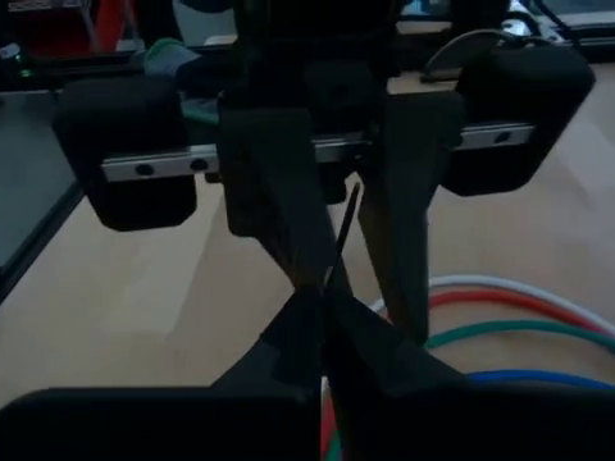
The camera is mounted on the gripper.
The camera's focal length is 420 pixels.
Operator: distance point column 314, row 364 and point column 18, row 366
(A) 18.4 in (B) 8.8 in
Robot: (B) 8.8 in
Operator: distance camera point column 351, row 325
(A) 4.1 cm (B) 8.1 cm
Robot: (B) 8.1 cm
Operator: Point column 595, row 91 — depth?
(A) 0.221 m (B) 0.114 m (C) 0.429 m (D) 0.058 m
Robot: (C) 0.429 m
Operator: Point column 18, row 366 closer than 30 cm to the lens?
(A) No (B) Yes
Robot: (B) Yes
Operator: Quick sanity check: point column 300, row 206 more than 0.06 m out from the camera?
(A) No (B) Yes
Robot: (B) Yes
